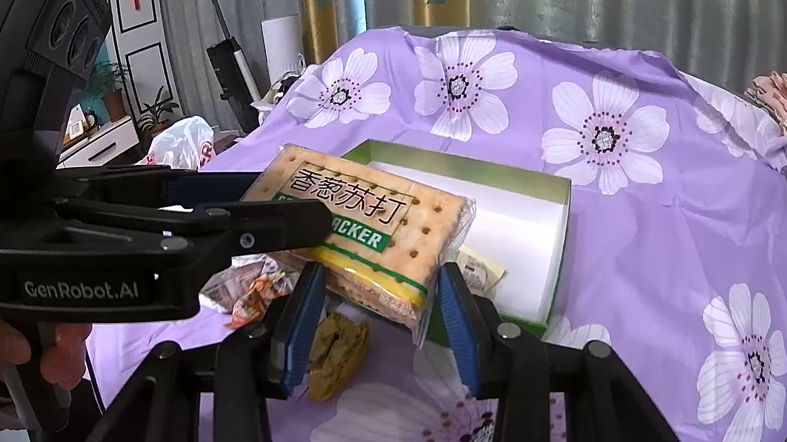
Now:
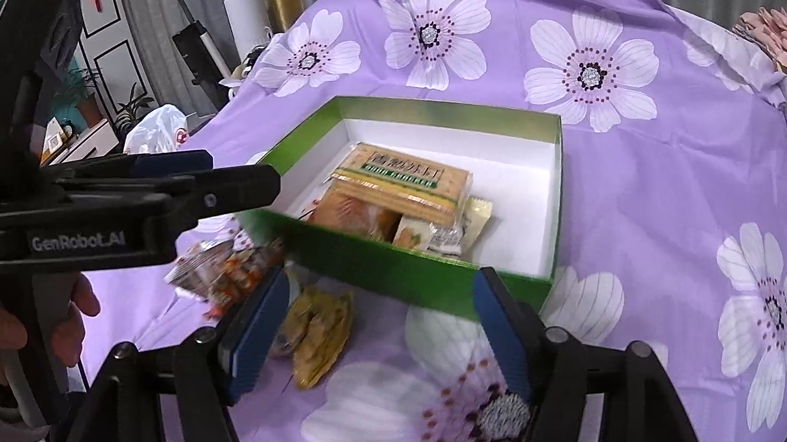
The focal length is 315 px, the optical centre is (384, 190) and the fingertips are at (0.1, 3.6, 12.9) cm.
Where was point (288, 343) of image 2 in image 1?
[311, 359]
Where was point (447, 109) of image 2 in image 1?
[469, 164]
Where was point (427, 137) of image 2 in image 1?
[448, 187]
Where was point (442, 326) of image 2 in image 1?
[448, 359]
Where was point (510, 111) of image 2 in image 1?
[525, 171]
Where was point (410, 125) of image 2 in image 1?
[434, 175]
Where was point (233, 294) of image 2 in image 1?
[260, 309]
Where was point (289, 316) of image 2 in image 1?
[317, 333]
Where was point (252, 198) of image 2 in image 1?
[296, 240]
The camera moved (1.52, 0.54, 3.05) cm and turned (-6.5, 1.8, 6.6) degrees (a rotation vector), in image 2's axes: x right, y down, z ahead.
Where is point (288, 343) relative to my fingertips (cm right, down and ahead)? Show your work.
In image 1: (311, 359)
Lens distortion: too large to triangulate
Estimated depth ≈ 18.1 cm
Right of the camera ≈ -6.2 cm
Down from the camera ≈ 10.0 cm
Offset = (right, down, depth) - fingertips = (-6.2, 10.0, 18.1) - (0.1, 3.6, 12.9) = (-6.3, 6.4, 5.2) cm
Between the fingers? no
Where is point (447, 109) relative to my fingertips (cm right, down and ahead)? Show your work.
In image 1: (469, 164)
Lens distortion: too large to triangulate
Estimated depth ≈ 32.5 cm
Right of the camera ≈ 6.8 cm
Down from the camera ≈ -8.8 cm
Offset = (right, down, depth) - fingertips = (6.8, -8.8, 32.5) - (0.1, 3.6, 12.9) = (6.7, -12.4, 19.6) cm
Between the fingers? no
